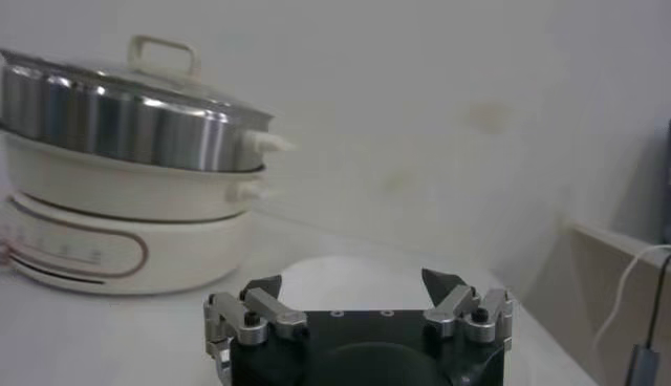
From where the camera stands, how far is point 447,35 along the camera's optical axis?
70.8cm

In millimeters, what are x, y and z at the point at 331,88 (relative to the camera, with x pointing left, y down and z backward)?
(14, -238, -743)

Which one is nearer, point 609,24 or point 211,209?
point 211,209

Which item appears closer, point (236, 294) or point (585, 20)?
point (236, 294)

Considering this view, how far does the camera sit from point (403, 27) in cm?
71.2

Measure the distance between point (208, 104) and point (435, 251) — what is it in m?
0.596

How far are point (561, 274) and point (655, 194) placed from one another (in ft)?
0.849

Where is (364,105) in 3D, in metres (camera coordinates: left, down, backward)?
(-0.056, -0.201, -0.741)

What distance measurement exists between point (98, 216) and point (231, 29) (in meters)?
0.541

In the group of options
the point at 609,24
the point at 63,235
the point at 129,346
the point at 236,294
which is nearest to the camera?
the point at 129,346

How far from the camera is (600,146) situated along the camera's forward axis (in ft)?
2.401

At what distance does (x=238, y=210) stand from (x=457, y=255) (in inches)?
21.19

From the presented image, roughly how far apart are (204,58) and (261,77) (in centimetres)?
12.9

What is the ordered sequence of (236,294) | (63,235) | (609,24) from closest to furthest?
1. (63,235)
2. (236,294)
3. (609,24)

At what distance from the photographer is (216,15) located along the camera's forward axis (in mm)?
733

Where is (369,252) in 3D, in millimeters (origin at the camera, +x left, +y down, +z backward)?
(-64, 107, -702)

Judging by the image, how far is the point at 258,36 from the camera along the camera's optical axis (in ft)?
2.415

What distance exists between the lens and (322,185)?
767mm

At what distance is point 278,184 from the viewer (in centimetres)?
77.0

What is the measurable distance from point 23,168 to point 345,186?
1.758 feet

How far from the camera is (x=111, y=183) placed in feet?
1.122

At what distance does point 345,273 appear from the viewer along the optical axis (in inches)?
20.89
